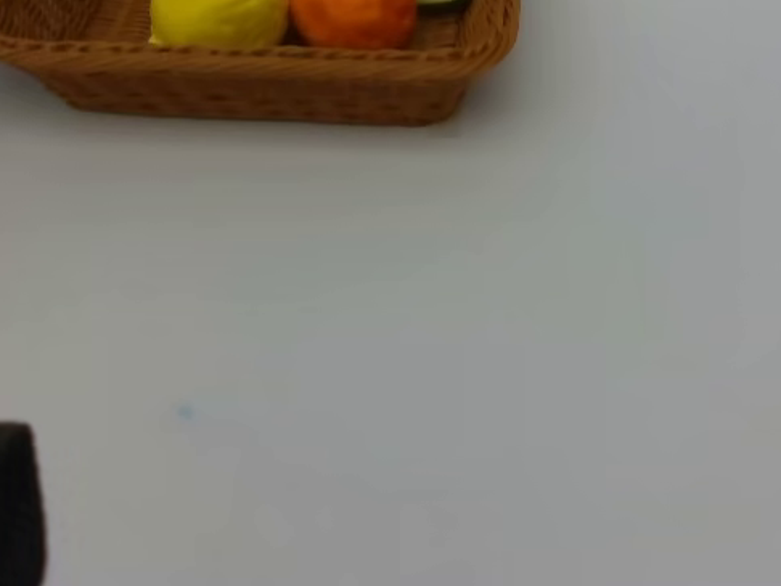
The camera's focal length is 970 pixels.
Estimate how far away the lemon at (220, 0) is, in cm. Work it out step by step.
Actual span ≈ 7.6 cm
Endpoints: (151, 0), (288, 0)
Apparent span = 288 − 151 = 137 px
Distance from the camera = focal length × actual span ÷ apparent span = 970 × 7.6 ÷ 137 = 53.8 cm
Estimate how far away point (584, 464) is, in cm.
41.3
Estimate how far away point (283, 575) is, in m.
0.385
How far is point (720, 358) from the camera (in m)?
0.447
